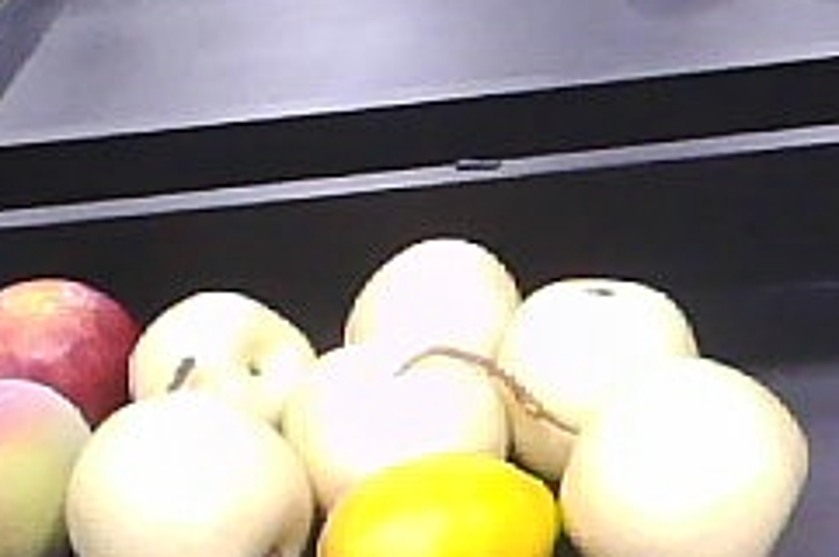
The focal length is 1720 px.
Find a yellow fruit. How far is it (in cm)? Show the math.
Position in the image: (440, 541)
Opposite edges: (318, 553), (551, 553)
Size in the image = 551 - 318 = 233 px
True size ~ 7.9 cm
Distance from the camera = focal length * true size / size in the image = 1720 * 7.9 / 233 = 58.3 cm
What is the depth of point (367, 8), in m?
1.34
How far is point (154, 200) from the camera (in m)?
0.82
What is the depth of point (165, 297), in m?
0.82
